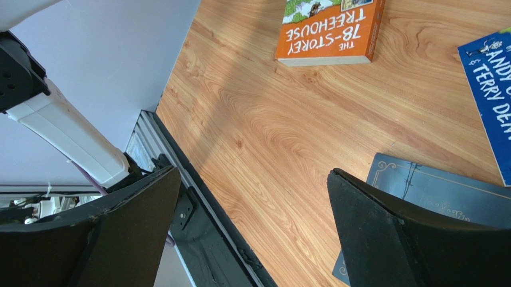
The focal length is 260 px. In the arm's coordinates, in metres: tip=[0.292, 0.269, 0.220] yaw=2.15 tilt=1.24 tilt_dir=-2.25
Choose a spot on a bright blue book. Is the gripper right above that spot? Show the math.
Bright blue book: at (489, 89)
Going straight down, the gripper lands at: (372, 187)
Error right in the image ≈ 0.114 m
Error up in the image ≈ 0.075 m
Image right, in the arm's axes = (cos(yaw), sin(yaw)) = (cos(2.15), sin(2.15)) = (-0.547, 0.837)
Image up, in the arm's axes = (-sin(yaw), cos(yaw)) = (-0.837, -0.547)
Move = error right * image right + error up * image up = 0.114 * (-0.547, 0.837) + 0.075 * (-0.837, -0.547) = (-0.125, 0.054) m
Target = tip + move = (0.292, 0.269) + (-0.125, 0.054) = (0.167, 0.323) m
Length of the move = sqrt((-0.125)^2 + 0.054^2) = 0.136 m
Lined up (within 0.02 m)? 0.136 >= 0.02, so no
